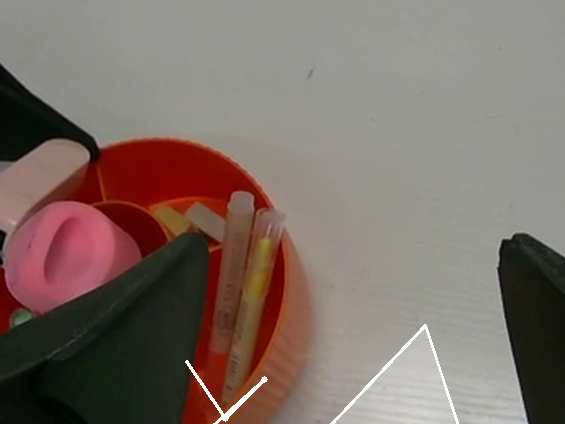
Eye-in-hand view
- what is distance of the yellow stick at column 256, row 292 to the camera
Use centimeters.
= 29.9
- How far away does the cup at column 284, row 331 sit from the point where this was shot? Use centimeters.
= 28.8
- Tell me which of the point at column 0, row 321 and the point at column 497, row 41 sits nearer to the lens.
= point at column 0, row 321
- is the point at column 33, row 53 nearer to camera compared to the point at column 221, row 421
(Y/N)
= N
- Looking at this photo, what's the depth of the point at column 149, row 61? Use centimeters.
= 46.6
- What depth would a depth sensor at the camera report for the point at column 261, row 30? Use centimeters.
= 45.8
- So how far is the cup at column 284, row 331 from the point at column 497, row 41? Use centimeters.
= 25.5
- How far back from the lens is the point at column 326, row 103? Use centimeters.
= 42.5
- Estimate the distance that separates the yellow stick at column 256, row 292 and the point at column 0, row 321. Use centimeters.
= 12.5
